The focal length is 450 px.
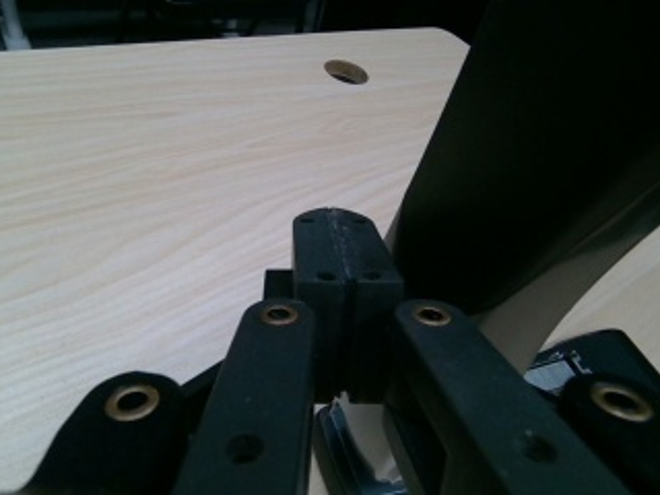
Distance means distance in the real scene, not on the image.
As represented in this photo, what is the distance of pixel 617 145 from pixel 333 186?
28.5 cm

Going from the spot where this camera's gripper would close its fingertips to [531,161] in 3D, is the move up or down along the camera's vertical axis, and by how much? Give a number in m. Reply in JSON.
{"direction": "up", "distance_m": 0.017}

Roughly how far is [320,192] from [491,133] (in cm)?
25.5

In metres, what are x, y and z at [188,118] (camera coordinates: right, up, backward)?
(-0.115, 0.105, -0.355)

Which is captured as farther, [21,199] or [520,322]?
[21,199]

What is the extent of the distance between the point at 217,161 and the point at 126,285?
0.126 meters

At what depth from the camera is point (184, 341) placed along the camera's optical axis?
0.232 m

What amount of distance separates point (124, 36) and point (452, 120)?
1464 millimetres

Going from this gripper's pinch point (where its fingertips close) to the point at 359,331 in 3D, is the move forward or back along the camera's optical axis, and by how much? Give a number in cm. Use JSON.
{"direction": "back", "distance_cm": 2.6}

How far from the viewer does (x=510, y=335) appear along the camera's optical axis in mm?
102

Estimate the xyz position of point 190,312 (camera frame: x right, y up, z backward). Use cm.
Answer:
(-7.7, -3.6, -24.3)

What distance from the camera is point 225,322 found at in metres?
0.246

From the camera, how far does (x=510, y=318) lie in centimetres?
9.9

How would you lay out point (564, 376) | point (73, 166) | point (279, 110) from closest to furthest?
point (564, 376) → point (73, 166) → point (279, 110)

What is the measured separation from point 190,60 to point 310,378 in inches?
16.57

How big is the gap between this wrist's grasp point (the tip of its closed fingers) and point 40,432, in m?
0.167

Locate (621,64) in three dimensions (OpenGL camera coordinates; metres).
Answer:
(0.041, 0.026, -0.065)

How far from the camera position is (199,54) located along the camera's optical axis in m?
0.425

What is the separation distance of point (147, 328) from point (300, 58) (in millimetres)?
352

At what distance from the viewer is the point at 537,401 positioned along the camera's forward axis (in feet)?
0.191

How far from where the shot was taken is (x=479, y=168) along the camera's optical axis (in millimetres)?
93

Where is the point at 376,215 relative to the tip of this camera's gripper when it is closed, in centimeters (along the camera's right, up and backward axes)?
(3.2, 2.6, -22.9)

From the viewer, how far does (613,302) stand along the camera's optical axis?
351mm

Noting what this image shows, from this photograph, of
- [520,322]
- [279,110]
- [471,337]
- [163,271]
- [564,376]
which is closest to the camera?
[471,337]

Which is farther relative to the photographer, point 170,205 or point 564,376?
point 170,205

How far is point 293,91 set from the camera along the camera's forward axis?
42.7cm

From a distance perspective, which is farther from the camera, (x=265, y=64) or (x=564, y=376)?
(x=265, y=64)
